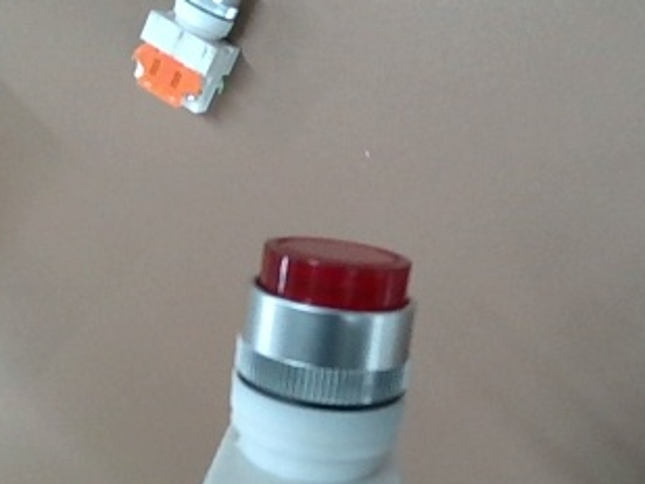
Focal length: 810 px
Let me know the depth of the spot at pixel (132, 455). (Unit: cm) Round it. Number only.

48

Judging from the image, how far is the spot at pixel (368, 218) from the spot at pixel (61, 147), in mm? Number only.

174

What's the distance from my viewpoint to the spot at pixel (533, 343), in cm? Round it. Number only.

39

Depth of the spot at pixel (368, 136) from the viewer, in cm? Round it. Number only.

40

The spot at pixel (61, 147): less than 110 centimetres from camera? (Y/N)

Y

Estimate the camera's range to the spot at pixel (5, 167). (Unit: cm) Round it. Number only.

46

